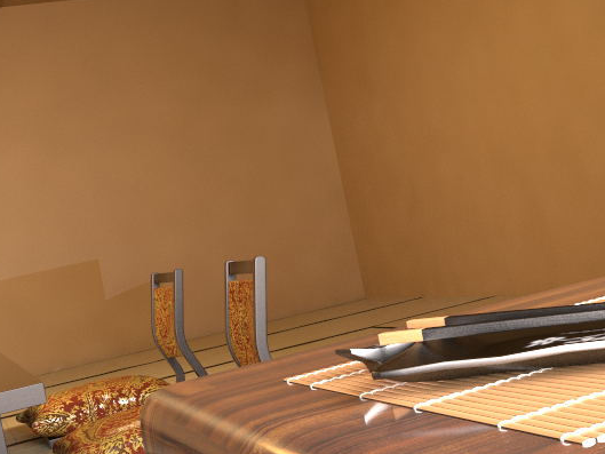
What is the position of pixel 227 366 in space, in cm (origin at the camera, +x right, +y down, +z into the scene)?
(-38, 70, 511)

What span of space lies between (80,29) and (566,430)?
7148mm

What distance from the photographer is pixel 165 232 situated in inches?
285

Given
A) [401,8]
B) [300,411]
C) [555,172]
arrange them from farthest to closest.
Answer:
[401,8] > [555,172] > [300,411]

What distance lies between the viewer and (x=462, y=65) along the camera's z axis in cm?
575

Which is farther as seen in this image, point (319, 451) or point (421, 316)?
point (421, 316)

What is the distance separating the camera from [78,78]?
7113 mm

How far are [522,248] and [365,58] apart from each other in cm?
204

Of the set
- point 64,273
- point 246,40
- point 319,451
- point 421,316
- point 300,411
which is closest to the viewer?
point 319,451

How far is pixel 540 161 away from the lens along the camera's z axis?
5209 mm

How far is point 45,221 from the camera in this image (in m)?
6.97

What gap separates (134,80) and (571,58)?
137 inches

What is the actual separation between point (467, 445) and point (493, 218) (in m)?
5.50

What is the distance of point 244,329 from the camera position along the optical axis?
310 centimetres

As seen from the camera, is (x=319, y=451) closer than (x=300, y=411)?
Yes

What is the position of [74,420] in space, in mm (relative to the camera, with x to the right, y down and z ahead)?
(-823, 700, 3689)

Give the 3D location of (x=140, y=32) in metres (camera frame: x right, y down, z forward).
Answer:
(-1.16, -1.39, 7.28)

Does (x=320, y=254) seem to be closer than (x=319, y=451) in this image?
No

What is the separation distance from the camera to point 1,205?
6.88 metres

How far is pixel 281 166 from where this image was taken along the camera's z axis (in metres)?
7.57

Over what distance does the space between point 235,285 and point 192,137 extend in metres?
4.29

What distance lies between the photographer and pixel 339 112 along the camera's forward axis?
7.52 m

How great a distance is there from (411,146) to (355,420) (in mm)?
6168
